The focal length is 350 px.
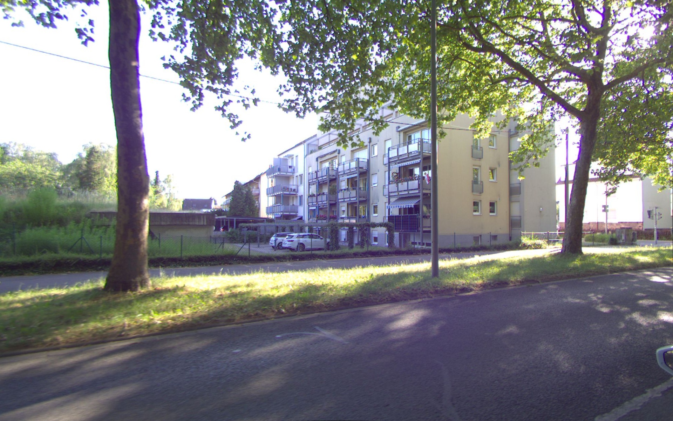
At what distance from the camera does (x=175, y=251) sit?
41.9 feet

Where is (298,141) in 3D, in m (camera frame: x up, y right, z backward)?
(9.62, -5.72, -48.57)

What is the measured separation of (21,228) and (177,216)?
5.98 metres

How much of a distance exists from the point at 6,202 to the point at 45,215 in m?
2.69

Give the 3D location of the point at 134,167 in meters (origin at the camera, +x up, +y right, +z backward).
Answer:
(0.75, -3.46, -5.85)

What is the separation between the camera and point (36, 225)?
48.6 feet

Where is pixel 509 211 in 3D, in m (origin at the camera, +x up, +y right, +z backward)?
(0.13, 14.89, -30.18)

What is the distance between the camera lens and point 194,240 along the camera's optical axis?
50.5 ft

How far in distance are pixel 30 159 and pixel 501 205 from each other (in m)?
96.4

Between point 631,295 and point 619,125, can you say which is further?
point 619,125

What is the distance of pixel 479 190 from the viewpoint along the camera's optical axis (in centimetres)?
2838

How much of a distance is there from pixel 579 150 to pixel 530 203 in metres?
17.3

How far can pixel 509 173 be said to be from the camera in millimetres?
30139

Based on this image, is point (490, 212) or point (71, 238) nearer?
point (71, 238)

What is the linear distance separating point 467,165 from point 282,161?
31.8 m

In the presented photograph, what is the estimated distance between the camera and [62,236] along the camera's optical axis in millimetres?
12661

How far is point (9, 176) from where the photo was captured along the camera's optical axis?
59.2 metres

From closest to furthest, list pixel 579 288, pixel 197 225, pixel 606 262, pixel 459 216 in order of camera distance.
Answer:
1. pixel 579 288
2. pixel 606 262
3. pixel 197 225
4. pixel 459 216

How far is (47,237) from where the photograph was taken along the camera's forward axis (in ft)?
41.7

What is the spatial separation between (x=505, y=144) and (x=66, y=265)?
3105cm

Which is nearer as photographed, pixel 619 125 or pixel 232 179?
pixel 619 125

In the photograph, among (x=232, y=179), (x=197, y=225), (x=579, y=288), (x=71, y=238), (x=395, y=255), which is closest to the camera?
(x=579, y=288)

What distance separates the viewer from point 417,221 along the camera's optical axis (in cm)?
2773
